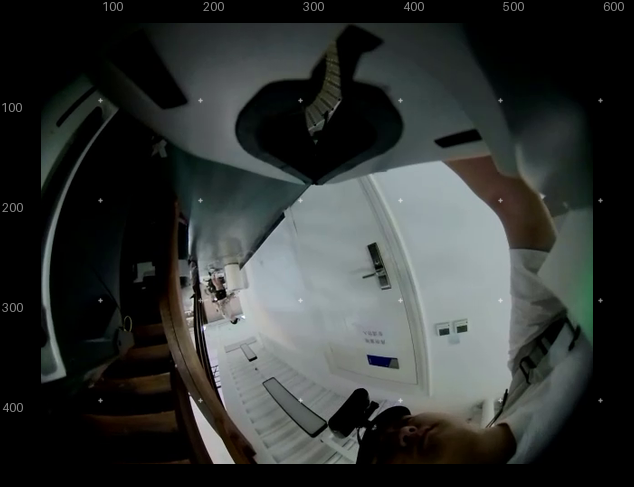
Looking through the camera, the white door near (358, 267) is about 104.4 cm away.
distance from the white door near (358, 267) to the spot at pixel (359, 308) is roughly 34.9 cm
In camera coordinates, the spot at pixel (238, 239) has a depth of 207.6 cm.
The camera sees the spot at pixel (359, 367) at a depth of 102.7 cm.
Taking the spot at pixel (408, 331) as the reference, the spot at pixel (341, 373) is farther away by 41.8 cm.
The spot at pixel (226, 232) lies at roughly 171.2 cm from the camera.
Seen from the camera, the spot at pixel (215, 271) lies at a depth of 330.5 cm.
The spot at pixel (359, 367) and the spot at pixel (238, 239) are 241.3 cm apart.
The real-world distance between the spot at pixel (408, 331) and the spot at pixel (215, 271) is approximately 440.4 cm.
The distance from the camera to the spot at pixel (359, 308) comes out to 103.8 cm.
